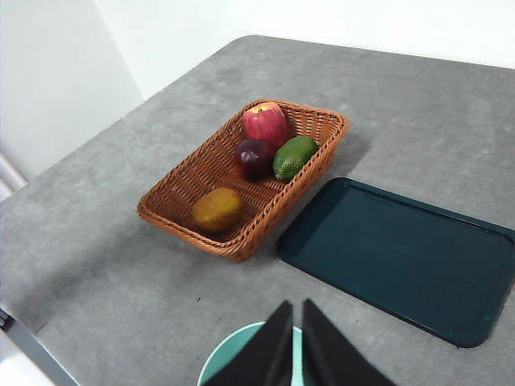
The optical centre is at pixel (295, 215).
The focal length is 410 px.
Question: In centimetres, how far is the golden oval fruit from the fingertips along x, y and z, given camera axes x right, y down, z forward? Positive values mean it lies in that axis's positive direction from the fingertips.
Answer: (-10.4, -3.7, 41.3)

